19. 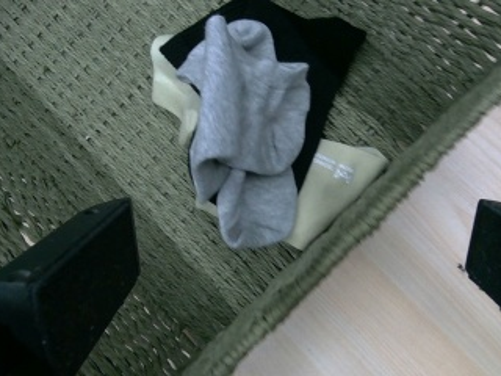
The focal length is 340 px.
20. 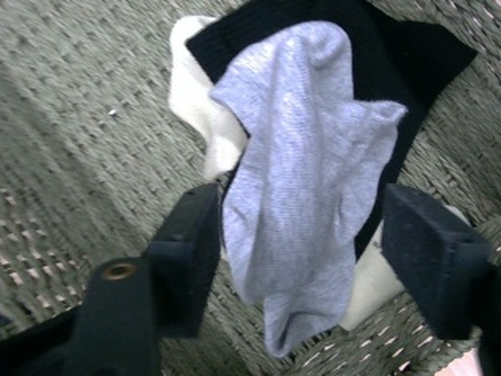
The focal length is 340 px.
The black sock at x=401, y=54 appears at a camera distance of 6.6 in.
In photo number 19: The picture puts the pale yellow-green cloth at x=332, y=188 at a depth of 8.7 in.
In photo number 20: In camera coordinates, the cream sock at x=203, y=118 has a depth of 7.4 in.
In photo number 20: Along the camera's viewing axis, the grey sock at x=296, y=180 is 5.3 in out.
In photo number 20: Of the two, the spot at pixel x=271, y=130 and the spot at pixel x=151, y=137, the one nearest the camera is the spot at pixel x=271, y=130.
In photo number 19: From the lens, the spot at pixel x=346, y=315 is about 9.3 in away.
